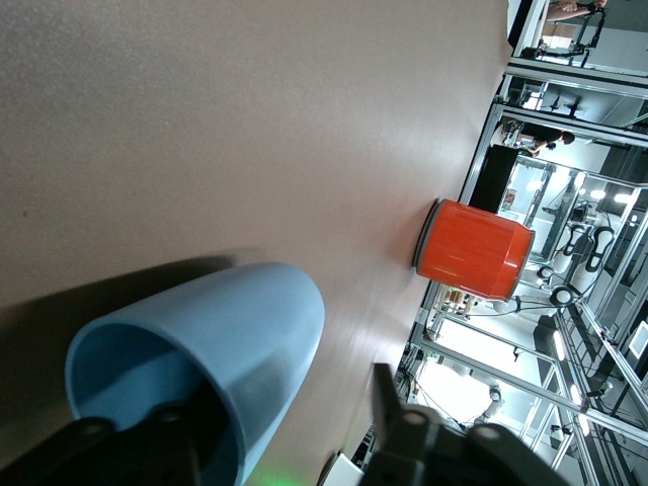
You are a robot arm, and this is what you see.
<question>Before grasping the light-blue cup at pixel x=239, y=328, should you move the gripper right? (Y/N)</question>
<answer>N</answer>
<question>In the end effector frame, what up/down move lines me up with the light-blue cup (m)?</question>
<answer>up 0.036m</answer>
